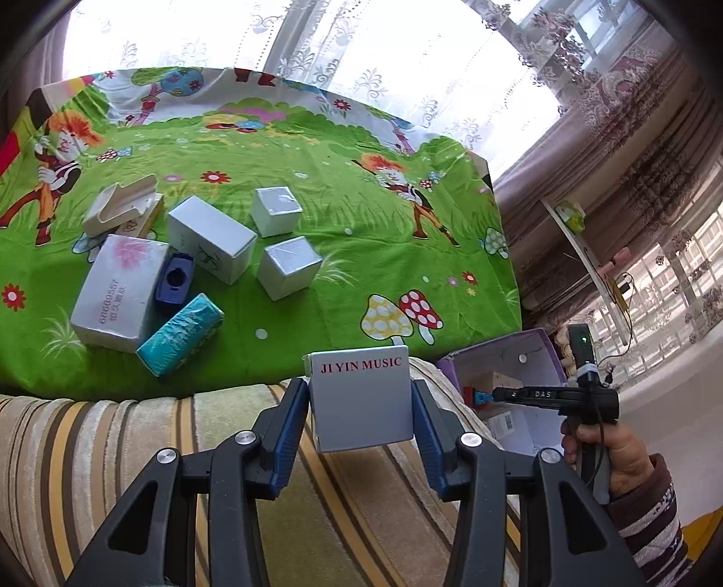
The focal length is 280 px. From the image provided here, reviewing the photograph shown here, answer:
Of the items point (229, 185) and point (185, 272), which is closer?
point (185, 272)

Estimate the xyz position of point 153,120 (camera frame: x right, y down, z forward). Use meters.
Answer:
(-0.363, -0.343, 0.306)

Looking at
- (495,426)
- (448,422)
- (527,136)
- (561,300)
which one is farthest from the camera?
(561,300)

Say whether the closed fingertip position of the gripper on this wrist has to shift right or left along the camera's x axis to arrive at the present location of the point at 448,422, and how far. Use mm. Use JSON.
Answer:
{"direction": "right", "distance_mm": 32}

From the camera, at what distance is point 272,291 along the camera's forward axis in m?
0.240

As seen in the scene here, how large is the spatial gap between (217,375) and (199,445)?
83 millimetres

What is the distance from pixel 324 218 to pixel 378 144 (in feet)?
1.162

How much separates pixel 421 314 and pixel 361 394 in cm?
23.6

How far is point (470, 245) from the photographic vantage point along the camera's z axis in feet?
1.529

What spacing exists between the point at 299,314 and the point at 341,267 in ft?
0.268

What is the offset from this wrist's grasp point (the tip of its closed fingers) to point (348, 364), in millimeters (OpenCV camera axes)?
(-3, -15, -25)

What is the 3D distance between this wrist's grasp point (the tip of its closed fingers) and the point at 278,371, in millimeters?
110

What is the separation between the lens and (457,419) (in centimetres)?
8.9

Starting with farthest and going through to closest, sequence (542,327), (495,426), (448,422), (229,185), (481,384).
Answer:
(542,327)
(481,384)
(495,426)
(229,185)
(448,422)

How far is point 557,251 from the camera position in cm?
134.9

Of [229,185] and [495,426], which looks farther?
[495,426]

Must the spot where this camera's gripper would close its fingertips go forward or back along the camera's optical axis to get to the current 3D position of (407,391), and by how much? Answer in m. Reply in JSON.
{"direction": "back", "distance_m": 0.021}

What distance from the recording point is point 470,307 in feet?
1.236

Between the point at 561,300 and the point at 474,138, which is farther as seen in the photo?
the point at 561,300

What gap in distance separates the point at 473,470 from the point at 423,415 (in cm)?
3.1

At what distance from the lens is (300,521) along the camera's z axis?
9.8 cm

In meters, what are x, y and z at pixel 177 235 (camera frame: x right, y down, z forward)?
(-0.163, -0.069, 0.208)

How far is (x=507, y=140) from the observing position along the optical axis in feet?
2.592

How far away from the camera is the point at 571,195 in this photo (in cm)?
90.1

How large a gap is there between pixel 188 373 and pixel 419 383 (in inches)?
6.70

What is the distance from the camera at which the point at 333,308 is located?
273mm

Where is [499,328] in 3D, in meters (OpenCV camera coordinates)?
(0.217, 0.025, 0.385)
